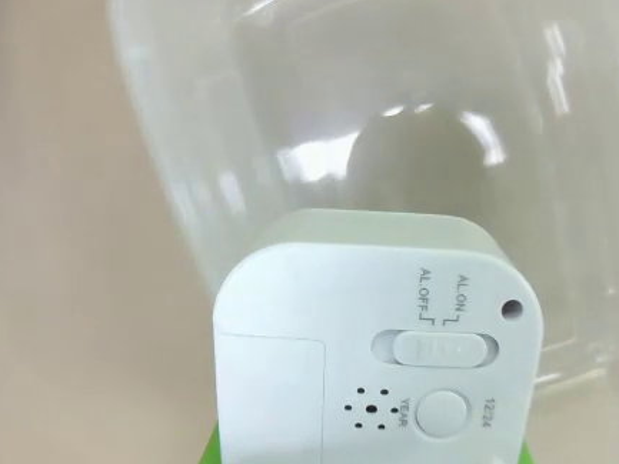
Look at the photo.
Is the point at column 55, row 264 or the point at column 453, row 53 the nearer one? Answer in JSON.
=> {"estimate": "point at column 453, row 53"}
Camera distance of the point at column 183, row 24? [mm] Answer in JSON.
=> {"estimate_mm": 291}
How far is it from the point at column 340, row 9 over to the point at column 481, row 279? [mm] Answer in JSON.
=> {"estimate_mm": 229}
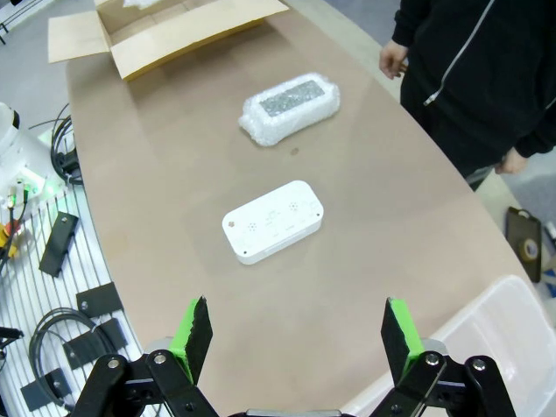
Is the point at column 347, row 41 or the point at column 55, row 30 the nearer one? Answer in JSON.
=> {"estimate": "point at column 55, row 30"}
Camera distance of the point at column 215, row 256? [mm] Answer in JSON.
=> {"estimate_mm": 460}
How far is it from the point at column 529, row 284 over to the point at column 347, row 41? [mm] Answer in JSON.
=> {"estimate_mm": 1865}
